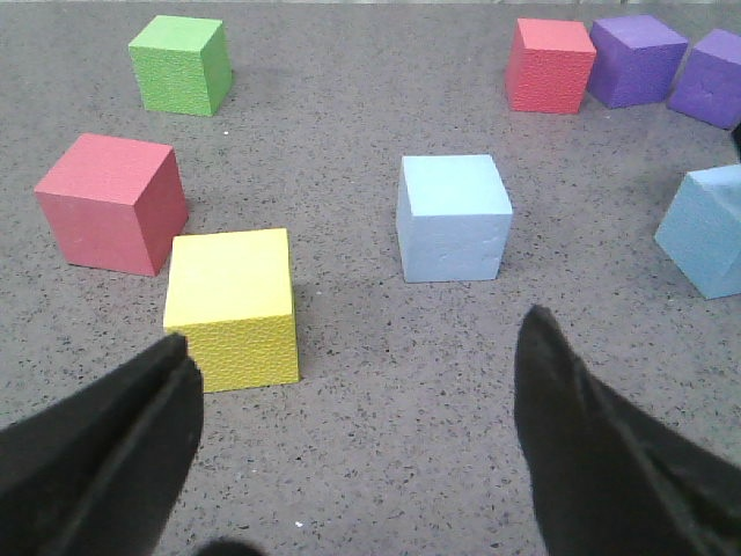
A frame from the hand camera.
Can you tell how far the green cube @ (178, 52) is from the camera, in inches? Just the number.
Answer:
18
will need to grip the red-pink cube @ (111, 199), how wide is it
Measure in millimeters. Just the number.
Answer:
93
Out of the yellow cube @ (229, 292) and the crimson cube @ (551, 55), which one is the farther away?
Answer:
crimson cube
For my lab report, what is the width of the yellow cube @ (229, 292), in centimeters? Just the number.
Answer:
6
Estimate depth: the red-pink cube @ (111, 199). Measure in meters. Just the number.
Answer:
0.33
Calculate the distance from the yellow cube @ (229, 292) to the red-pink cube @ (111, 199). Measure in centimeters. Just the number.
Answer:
10
